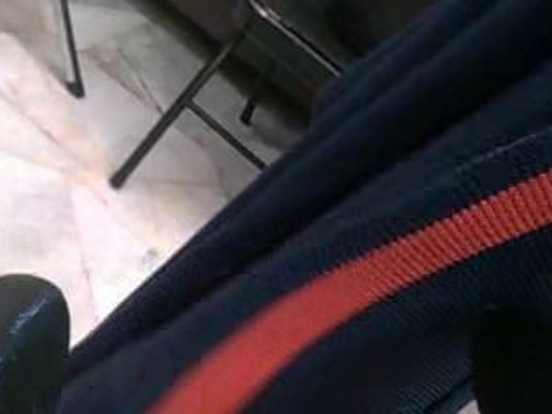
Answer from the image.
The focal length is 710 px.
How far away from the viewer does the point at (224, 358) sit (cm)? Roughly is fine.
10 centimetres
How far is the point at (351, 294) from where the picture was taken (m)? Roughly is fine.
0.09 metres
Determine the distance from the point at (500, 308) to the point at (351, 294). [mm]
19 millimetres
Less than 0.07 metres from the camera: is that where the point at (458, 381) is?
no
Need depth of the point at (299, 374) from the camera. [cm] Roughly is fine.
10 centimetres
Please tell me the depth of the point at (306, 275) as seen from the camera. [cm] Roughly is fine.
9 centimetres
